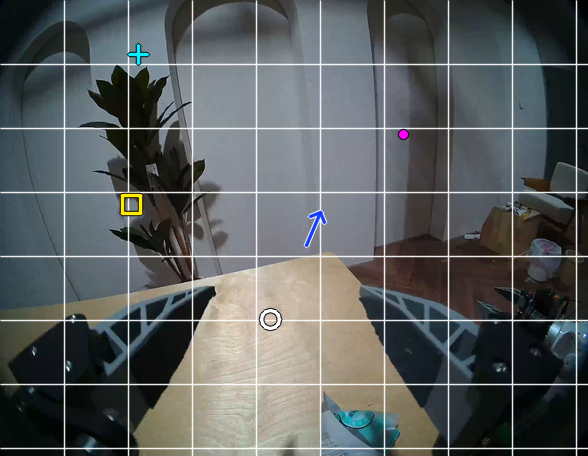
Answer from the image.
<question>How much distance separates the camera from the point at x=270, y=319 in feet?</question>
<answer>1.4ft</answer>
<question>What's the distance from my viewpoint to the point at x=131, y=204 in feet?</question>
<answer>4.3ft</answer>
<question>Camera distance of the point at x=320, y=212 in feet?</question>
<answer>5.4ft</answer>
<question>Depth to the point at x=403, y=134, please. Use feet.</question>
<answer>5.9ft</answer>
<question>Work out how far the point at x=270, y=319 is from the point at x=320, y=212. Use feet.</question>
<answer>4.2ft</answer>
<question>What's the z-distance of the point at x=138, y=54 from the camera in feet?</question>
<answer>3.4ft</answer>
